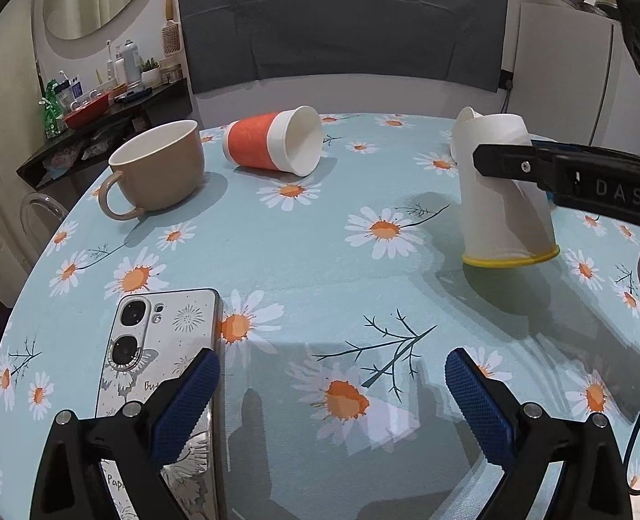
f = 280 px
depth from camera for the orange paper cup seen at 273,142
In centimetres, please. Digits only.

23.6

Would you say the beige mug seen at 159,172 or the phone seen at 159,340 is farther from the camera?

beige mug

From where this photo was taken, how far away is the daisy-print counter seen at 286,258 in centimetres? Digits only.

19.6

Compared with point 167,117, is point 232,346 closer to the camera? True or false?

true

